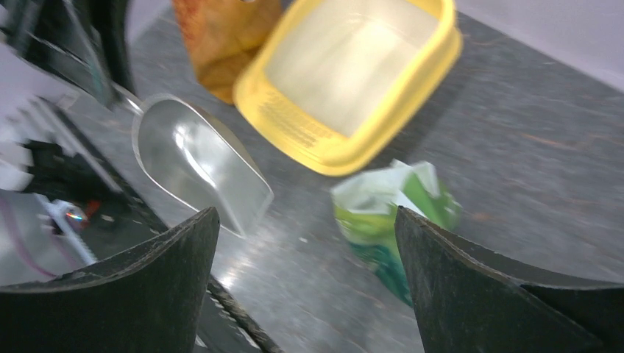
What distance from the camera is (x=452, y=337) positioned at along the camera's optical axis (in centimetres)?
9.0

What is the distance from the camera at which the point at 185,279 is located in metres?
0.107

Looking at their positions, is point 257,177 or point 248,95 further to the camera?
point 248,95

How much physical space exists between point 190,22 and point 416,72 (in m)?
0.399

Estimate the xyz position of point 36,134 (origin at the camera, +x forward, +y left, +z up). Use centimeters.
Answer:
(69.6, 60.9, 9.6)

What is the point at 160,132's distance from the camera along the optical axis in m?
0.272

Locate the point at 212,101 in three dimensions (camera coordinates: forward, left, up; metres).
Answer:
(0.659, 0.205, 0.157)

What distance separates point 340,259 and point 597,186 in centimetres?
43.0

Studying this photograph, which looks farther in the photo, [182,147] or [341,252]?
[341,252]

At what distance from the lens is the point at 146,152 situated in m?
0.271

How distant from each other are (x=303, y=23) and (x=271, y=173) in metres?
0.299

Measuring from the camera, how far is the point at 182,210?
594 mm

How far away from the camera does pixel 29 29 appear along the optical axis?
256 mm

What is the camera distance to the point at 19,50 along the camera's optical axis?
25.8 cm

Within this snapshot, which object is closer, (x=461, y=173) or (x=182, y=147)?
(x=182, y=147)

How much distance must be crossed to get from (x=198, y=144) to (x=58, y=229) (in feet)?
1.798

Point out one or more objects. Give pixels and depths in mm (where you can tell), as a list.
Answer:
- scoop [199, 169]: 274 mm
- green foil bag [390, 213]

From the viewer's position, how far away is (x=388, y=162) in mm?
565
